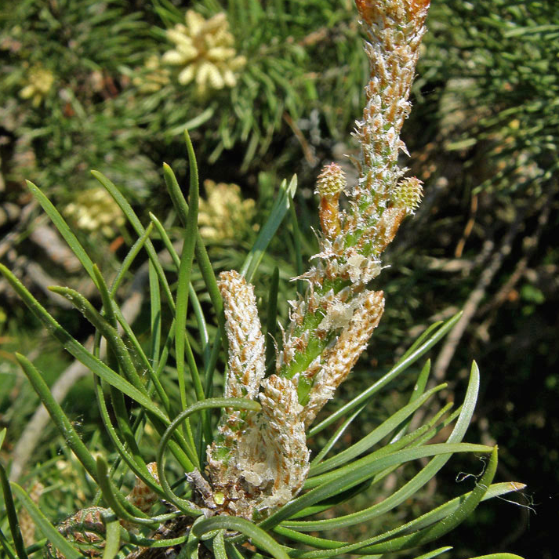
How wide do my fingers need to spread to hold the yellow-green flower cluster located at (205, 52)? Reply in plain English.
Width-wise, the yellow-green flower cluster located at (205, 52) comes in at 1.8 cm.
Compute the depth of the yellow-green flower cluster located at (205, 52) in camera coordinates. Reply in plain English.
Seen from the camera, the yellow-green flower cluster located at (205, 52) lies at a depth of 26.5 cm.
